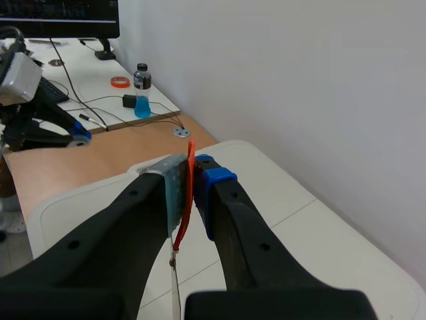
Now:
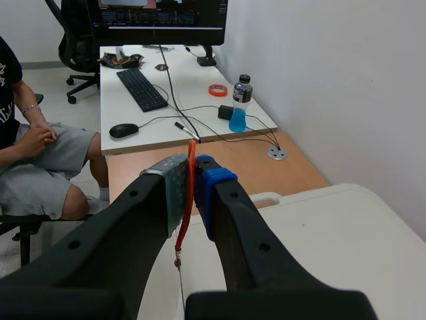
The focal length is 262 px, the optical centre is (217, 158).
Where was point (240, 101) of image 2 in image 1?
[141, 87]
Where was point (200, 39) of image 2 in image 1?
[95, 32]
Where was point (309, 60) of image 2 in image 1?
[196, 47]
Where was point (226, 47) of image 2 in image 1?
[124, 41]
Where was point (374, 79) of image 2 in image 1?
[244, 59]
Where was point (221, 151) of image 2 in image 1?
[131, 135]
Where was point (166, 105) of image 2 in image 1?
[67, 98]
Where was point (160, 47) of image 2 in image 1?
[51, 41]
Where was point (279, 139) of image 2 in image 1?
[183, 120]
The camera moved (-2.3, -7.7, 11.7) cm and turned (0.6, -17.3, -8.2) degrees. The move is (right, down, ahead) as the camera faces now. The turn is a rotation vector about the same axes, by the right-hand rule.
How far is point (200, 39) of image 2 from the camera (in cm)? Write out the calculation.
Match in image 1: (95, 32)
Lens distortion: small
Without the rotation = (95, 32) rotated by (-0.6, 17.3, 8.2) degrees = (199, 35)
Disparity in y = 35 - 39 = -4 px, too small to triangulate
Estimated depth ≈ 125.0 cm
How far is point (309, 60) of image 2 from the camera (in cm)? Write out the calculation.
Match in image 1: (196, 47)
Lens distortion: small
Without the rotation = (196, 47) rotated by (-0.6, 17.3, 8.2) degrees = (292, 51)
Disparity in x = 292 - 309 = -17 px
Pixels from centre = 292 - 217 = 75 px
Depth = (focal length · move right - pixels from centre · move ahead) / disparity = (262 · (-2.3) - 75 · 11.7) / (-17) = (-602.6 - 877.5) / (-17) = -1480.1 / (-17) = 87.1 cm
